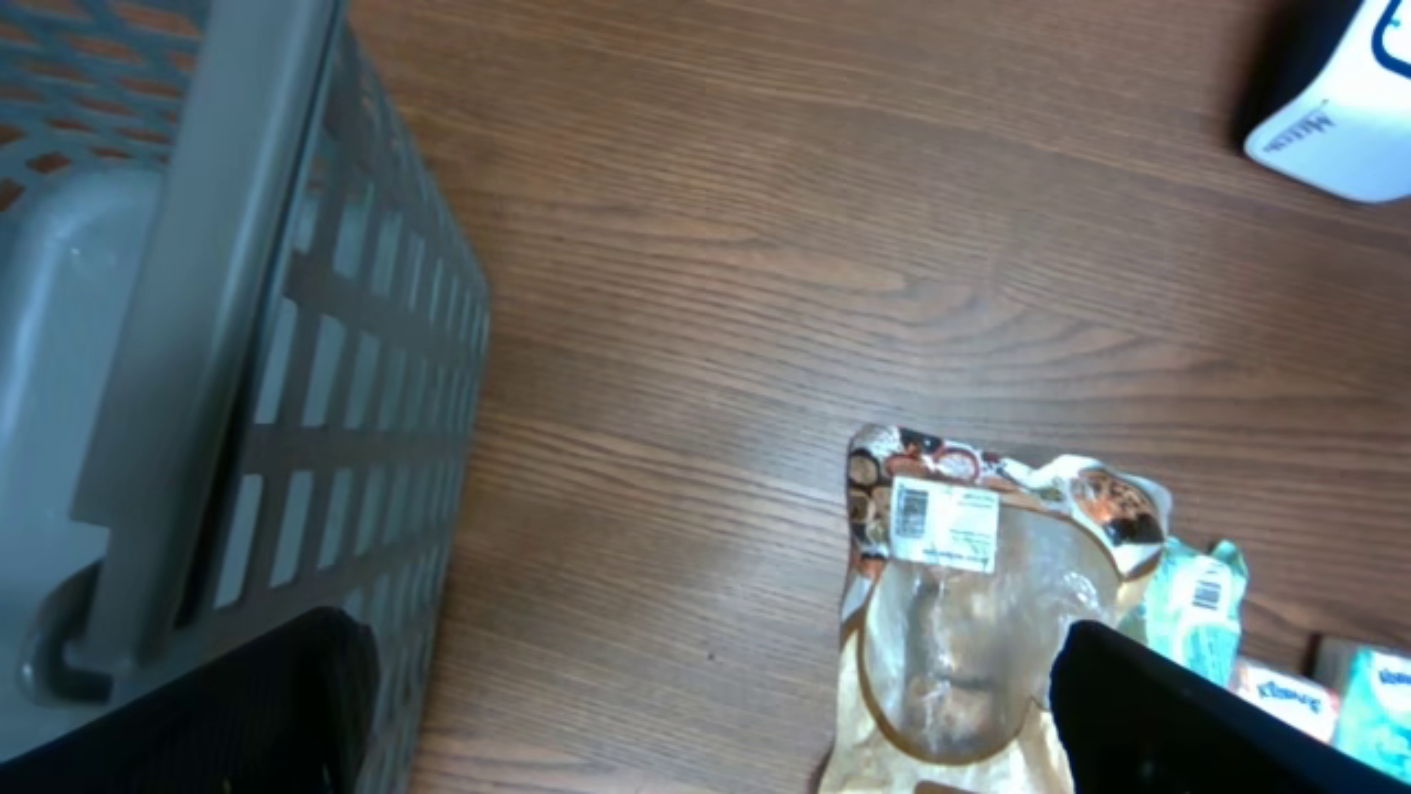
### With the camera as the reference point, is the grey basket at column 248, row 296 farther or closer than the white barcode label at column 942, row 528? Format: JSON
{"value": "closer"}

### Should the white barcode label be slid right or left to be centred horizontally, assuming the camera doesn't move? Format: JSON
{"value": "left"}

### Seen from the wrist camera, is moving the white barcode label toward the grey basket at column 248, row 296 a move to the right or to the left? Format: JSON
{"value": "left"}

